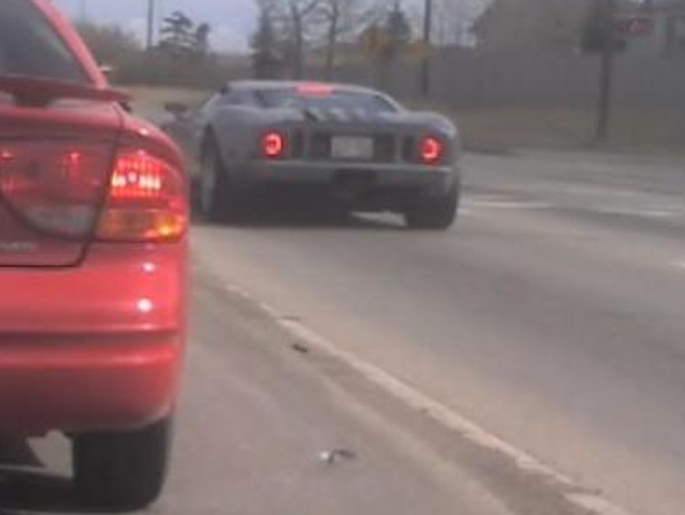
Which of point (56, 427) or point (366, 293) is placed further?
point (366, 293)

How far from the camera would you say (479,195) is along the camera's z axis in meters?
25.6

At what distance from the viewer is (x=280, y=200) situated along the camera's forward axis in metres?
19.1

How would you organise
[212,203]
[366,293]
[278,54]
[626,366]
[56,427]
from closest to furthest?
[56,427] < [626,366] < [366,293] < [212,203] < [278,54]

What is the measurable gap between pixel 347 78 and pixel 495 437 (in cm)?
6866

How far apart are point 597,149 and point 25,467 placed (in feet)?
135

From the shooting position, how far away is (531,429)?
8.92 meters

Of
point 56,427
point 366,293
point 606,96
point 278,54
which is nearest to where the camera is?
point 56,427

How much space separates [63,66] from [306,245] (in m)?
9.92

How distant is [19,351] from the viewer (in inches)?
226

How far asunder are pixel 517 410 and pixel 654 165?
31621mm

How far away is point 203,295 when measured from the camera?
13437 millimetres

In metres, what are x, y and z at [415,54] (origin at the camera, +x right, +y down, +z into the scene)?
(1.88, -5.23, 58.57)

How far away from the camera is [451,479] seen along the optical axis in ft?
25.4

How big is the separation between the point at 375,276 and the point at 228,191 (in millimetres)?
4035

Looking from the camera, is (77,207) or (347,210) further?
(347,210)

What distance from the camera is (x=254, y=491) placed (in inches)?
291

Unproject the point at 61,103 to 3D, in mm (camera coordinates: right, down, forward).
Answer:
(-754, -414, 6102)

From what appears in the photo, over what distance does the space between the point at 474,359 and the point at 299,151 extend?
7.24m

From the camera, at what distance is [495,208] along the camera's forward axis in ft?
74.7

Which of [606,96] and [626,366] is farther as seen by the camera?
[606,96]

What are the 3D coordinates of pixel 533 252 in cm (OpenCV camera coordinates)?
(144, -4, 1718)

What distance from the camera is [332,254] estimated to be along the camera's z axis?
16.4 metres
